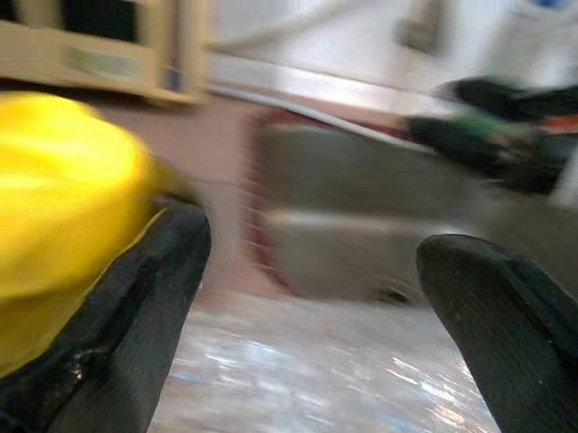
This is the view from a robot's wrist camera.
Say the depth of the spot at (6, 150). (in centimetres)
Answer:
About 15.9 cm.
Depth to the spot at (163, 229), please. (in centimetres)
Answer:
Somewhere near 8.3 cm.
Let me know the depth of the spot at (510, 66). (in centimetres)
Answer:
Roughly 47.9 cm from the viewpoint.
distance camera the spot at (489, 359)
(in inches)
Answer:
Maybe 2.9 in.
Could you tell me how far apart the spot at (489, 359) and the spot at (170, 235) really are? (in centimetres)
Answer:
Looks like 7.3 cm.
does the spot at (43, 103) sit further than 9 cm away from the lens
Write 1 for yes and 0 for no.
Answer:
1
